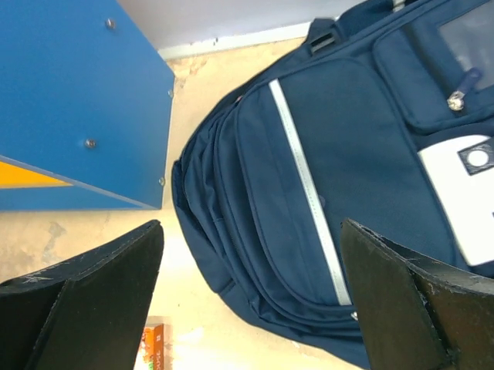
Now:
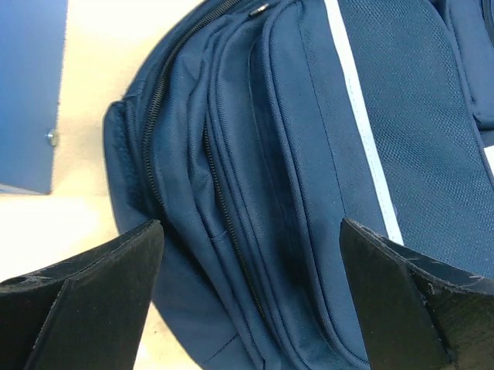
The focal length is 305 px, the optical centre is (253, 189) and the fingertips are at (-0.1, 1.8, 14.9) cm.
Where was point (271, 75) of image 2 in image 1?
[238, 134]
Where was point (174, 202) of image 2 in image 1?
[193, 203]
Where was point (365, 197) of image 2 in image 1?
[296, 192]
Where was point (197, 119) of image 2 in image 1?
[206, 162]
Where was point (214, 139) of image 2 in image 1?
[215, 172]
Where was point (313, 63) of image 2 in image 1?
[263, 121]
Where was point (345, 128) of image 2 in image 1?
[284, 153]
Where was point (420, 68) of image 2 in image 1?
[349, 104]
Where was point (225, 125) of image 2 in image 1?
[219, 164]
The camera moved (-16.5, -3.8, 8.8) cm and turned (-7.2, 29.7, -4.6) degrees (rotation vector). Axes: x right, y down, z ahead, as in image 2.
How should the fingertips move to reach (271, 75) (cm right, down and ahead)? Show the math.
In image 1: (238, 134)
Lens distortion: small
With the camera's turn undone = (238, 134) rotated by (7.2, -29.7, 4.6) degrees = (62, 70)
Disparity in x = 62 - 271 = -209 px
Pixels from centre = 62 - 253 = -191 px
Depth = (focal length · move right - pixels from centre · move ahead) / disparity = (305 · (-16.5) - (-191) · 8.8) / (-209) = (-5032.5 - (-1680.8)) / (-209) = -3351.7 / (-209) = 16.0 cm
Right of the camera = (x - centre x) · depth / focal length = (271 - 253) · 16.0 / 305 = 0.9 cm
Down from the camera = (y - centre y) · depth / focal length = (75 - 189) · 16.0 / 305 = -6.0 cm
Offset = (right, down, depth) - fingertips = (0.9, -6.0, 16.0) - (-0.1, 1.8, 14.9) = (1.0, -7.8, 1.1) cm
Is that point where the fingertips would close? no
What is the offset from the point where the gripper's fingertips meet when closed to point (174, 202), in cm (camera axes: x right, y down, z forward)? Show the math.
In image 1: (193, 203)
Lens distortion: small
With the camera's turn undone = (193, 203) rotated by (7.2, -29.7, 4.6) degrees = (-11, 148)
Disparity in x = -11 - 174 = -185 px
Pixels from centre = -11 - 253 = -264 px
Depth = (focal length · move right - pixels from centre · move ahead) / disparity = (305 · (-16.5) - (-264) · 8.8) / (-185) = (-5032.5 - (-2323.2)) / (-185) = -2709.3 / (-185) = 14.6 cm
Right of the camera = (x - centre x) · depth / focal length = (174 - 253) · 14.6 / 305 = -3.8 cm
Down from the camera = (y - centre y) · depth / focal length = (202 - 189) · 14.6 / 305 = 0.6 cm
Offset = (right, down, depth) - fingertips = (-3.8, 0.6, 14.6) - (-0.1, 1.8, 14.9) = (-3.7, -1.2, -0.3) cm
Is that point where the fingertips would close? maybe
